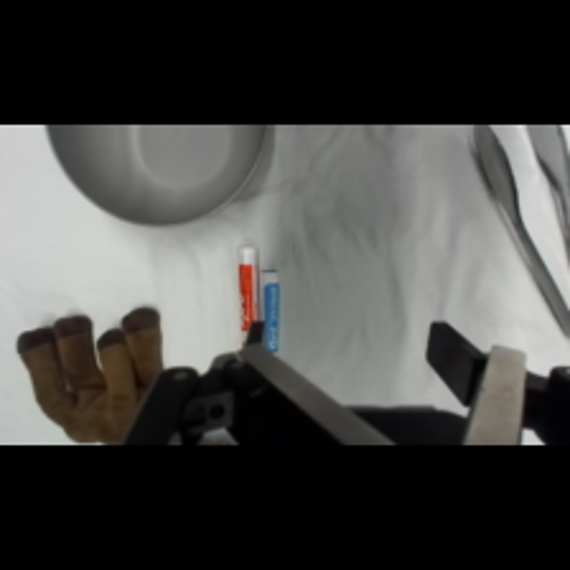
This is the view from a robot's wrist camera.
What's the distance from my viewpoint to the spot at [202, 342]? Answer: 32 centimetres.
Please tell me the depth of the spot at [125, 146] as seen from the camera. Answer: 28 centimetres.
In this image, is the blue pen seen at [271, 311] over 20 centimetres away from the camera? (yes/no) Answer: Yes.
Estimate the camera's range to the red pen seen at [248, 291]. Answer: 30 centimetres.
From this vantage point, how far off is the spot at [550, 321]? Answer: 31 centimetres.
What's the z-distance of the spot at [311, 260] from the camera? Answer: 30 centimetres.
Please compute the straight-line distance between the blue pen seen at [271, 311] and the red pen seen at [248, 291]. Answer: 3 centimetres.
